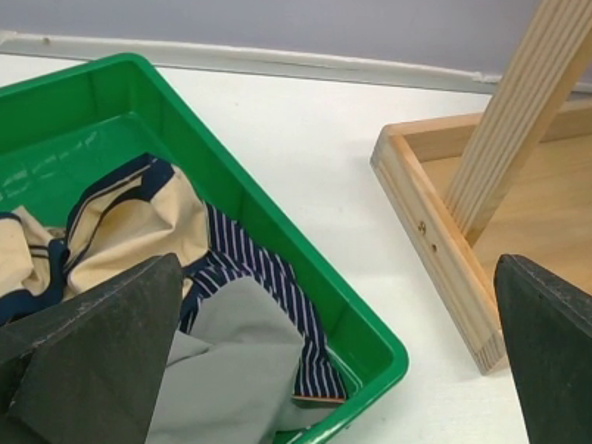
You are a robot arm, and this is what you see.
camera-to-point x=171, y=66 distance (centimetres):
63.0
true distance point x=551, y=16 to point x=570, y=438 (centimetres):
30.7
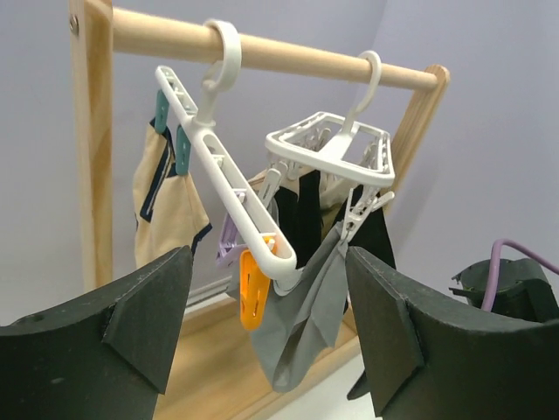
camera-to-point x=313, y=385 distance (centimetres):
65.6
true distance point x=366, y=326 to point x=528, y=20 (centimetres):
76.3
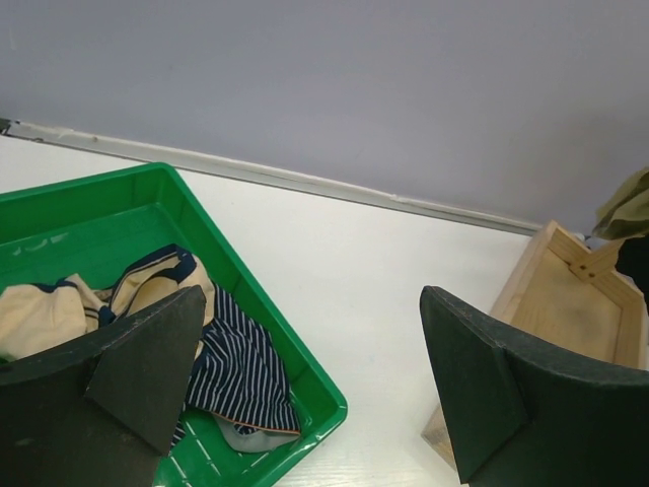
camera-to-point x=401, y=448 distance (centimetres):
44.4
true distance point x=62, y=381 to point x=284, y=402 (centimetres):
35.4
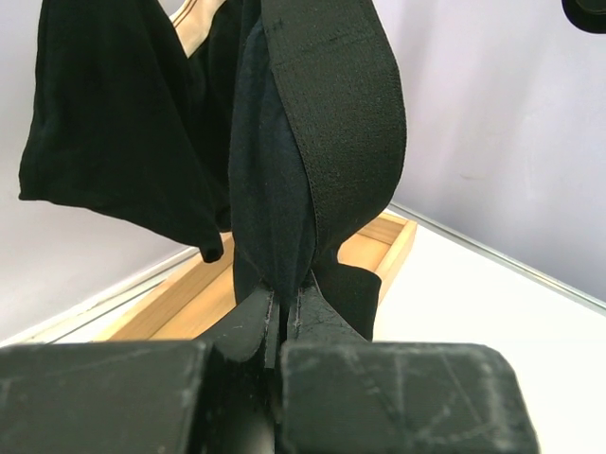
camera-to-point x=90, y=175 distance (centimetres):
25.8
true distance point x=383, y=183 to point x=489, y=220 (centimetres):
58.0
